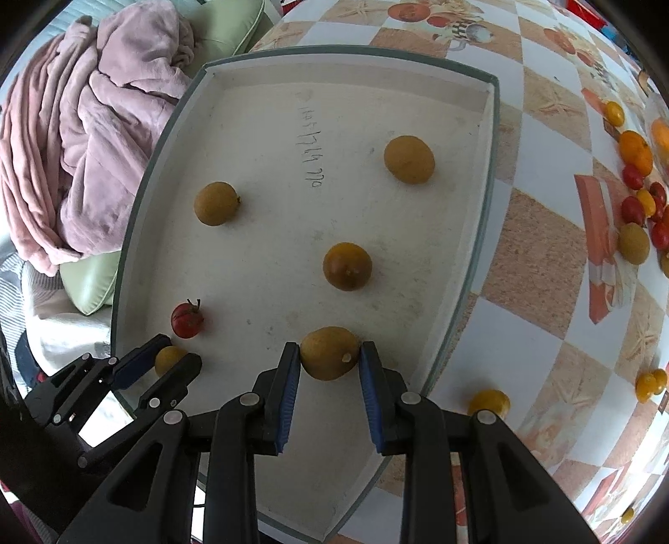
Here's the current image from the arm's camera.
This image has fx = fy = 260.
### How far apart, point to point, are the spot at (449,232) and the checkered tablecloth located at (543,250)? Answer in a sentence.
As the crow flies, the spot at (449,232) to the checkered tablecloth located at (543,250) is 2.3 in.

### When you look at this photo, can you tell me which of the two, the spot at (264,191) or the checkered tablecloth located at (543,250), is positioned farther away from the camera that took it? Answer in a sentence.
When the spot at (264,191) and the checkered tablecloth located at (543,250) are compared by camera distance, the farther is the spot at (264,191).

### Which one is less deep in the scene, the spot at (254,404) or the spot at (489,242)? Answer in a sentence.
When the spot at (254,404) and the spot at (489,242) are compared by distance to the camera, the closer is the spot at (254,404).

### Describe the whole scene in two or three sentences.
A black gripper reaches over a large pale tray holding several round tan fruits and a small red tomato. The tray rests on a checkered tablecloth, with more small, colourful round produce scattered to the right. Crumpled pinkish fabric and green cushions are at the upper left.

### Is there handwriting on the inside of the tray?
Yes, there is a short line of handwritten marks near the top of the tray.

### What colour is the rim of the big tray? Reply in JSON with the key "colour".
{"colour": "grey-green"}

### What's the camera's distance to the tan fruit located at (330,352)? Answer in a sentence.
Seen from the camera, the tan fruit located at (330,352) lies at a depth of 4.4 in.

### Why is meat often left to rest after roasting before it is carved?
Resting helps the meat hold on to its juices when it is cut.

